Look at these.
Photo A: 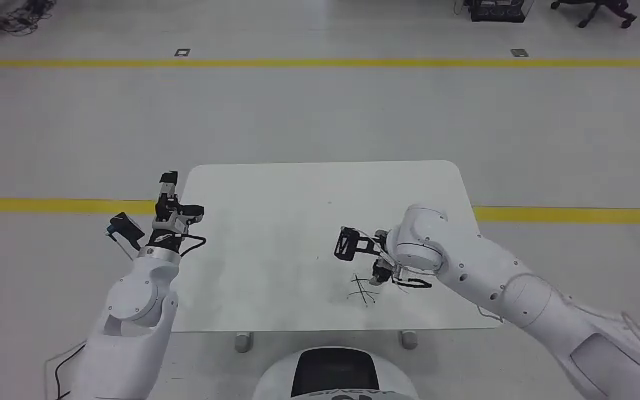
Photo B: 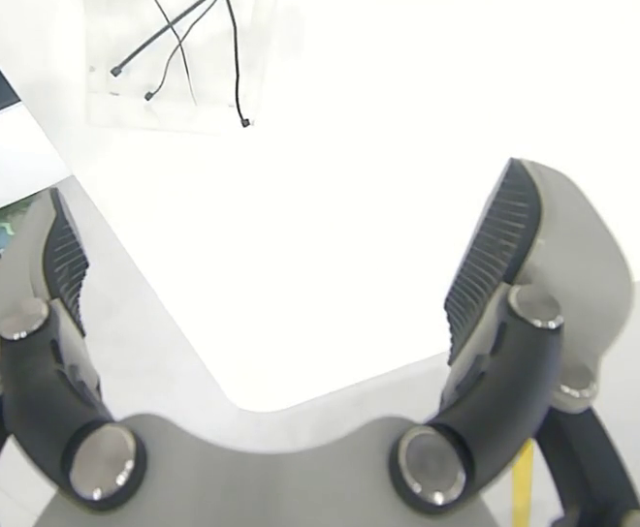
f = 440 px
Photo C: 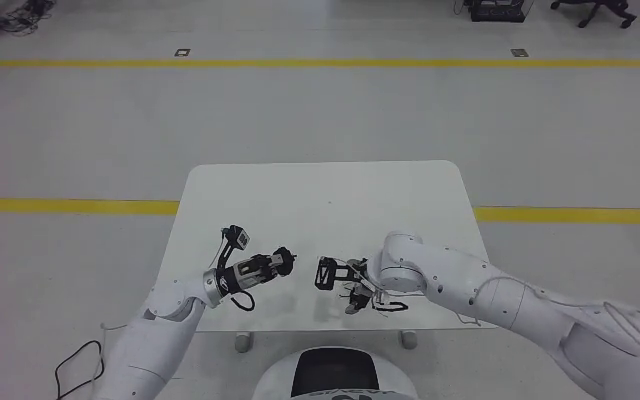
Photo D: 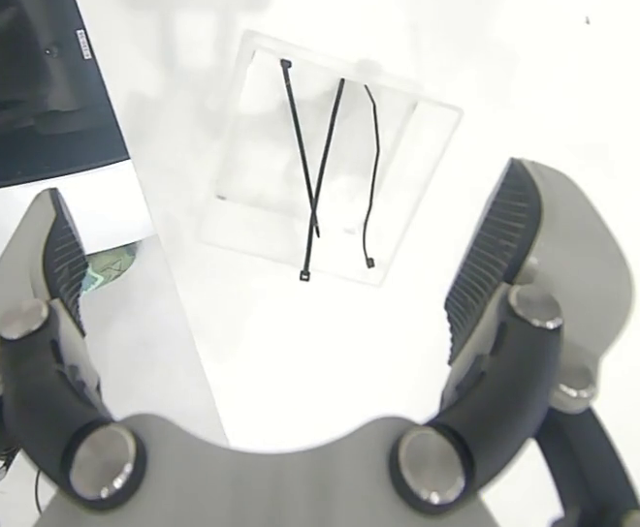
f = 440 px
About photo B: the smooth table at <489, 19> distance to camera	264mm.
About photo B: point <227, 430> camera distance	1704mm.
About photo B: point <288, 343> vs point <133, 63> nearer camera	Point <133, 63>.
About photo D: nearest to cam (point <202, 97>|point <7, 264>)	Point <7, 264>.
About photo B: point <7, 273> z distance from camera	90mm.
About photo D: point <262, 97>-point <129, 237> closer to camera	Point <262, 97>.
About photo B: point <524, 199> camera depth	99mm.
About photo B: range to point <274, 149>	290mm.
